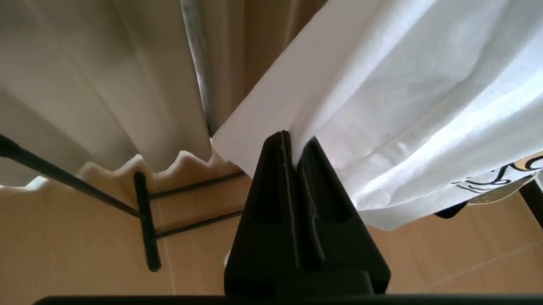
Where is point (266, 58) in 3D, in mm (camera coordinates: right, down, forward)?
(-7, -256, 750)

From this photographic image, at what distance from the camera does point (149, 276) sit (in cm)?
103.0

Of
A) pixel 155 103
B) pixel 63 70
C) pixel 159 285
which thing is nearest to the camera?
pixel 63 70

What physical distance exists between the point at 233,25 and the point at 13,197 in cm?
123.3

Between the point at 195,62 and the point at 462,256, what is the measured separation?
1350 millimetres

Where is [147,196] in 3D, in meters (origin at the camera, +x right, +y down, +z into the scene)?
(-0.514, 0.189, 1.145)

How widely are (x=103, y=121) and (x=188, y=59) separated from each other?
1.211 feet

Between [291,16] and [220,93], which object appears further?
[220,93]

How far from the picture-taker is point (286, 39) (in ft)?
2.253

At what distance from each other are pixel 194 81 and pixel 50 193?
91.8 cm

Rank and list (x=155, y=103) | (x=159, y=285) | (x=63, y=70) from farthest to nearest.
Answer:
(x=159, y=285) → (x=155, y=103) → (x=63, y=70)

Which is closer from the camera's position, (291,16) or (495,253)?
(291,16)

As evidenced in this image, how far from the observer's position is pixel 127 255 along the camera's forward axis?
3.472 feet

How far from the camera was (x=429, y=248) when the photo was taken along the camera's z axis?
3.925ft

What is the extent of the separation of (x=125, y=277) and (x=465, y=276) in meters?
1.398

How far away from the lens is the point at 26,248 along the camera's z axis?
1051 mm

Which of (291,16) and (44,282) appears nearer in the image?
(291,16)

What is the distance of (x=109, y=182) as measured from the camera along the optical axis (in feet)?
3.867

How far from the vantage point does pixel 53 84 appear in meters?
0.619

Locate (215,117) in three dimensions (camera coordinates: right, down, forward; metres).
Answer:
(-0.187, -0.120, 0.943)

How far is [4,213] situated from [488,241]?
2094 millimetres

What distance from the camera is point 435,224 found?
1.240m

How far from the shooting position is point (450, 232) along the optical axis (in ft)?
4.043
